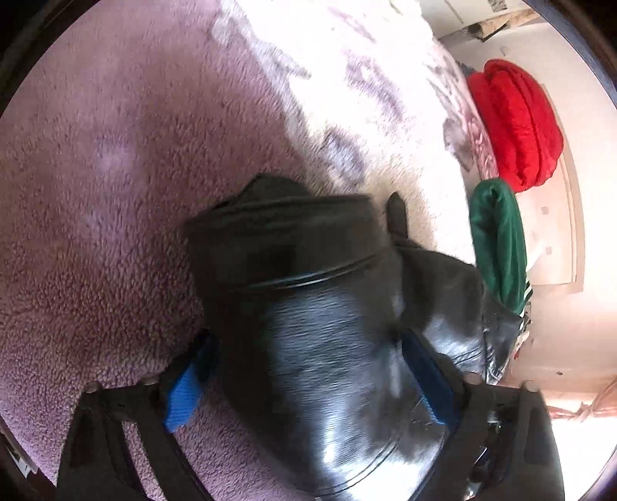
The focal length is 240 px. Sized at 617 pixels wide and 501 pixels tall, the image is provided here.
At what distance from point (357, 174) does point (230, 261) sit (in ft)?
0.461

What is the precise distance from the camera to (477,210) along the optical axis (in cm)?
33.9

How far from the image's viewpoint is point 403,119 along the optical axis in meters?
0.246

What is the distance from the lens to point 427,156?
0.887ft

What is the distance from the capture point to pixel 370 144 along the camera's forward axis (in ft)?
0.658

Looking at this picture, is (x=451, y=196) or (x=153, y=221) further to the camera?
(x=451, y=196)

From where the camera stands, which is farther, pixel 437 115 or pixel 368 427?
pixel 437 115

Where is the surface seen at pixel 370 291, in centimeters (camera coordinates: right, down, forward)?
(3.0, 1.4, 11.4)

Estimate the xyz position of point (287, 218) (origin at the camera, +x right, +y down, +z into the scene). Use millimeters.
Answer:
(-9, -19, 97)

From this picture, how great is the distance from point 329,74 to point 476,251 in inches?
14.78

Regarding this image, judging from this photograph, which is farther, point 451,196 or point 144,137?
point 451,196

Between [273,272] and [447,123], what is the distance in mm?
476

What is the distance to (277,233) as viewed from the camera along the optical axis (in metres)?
0.096

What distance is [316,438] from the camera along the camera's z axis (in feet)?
0.316

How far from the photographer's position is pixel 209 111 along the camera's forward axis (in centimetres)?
11.8

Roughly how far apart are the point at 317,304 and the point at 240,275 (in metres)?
0.035

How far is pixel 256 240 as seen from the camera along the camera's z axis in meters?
0.095

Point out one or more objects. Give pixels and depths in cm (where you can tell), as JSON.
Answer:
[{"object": "folded green garment", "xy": [498, 239], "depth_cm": 32.2}, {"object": "folded red garment", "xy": [516, 122]}, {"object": "black leather jacket", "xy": [319, 308], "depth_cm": 10.1}, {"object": "pink fleece blanket", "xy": [115, 173]}]
